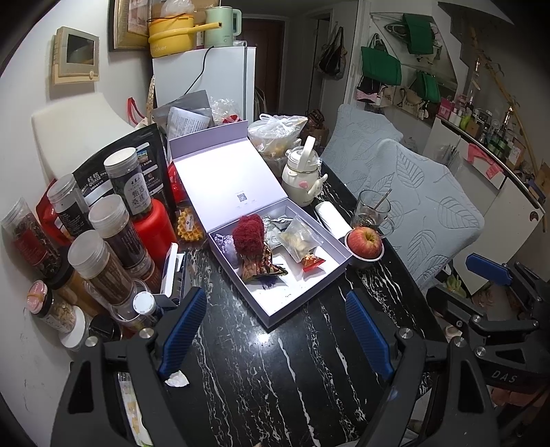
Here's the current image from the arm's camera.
Prompt: Next: depth of the spot at pixel x=144, y=76 minus depth of the spot at pixel x=135, y=377. (in inches) Digits only.
Response: 26.0

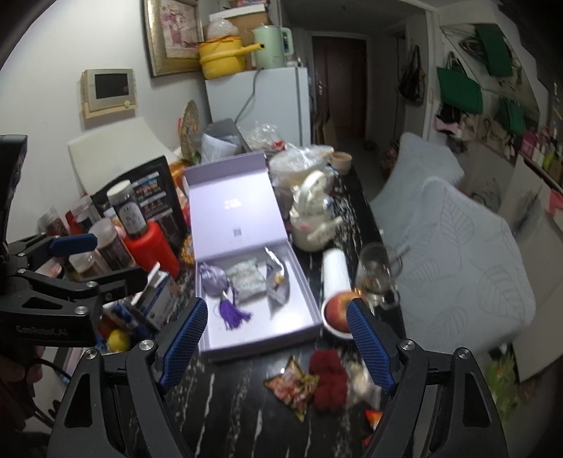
Prompt: Next: depth of the spot at pixel x=383, y=101 minus depth of the spot at pixel x=275, y=397. (in inches) Digits only.
Response: 86.1

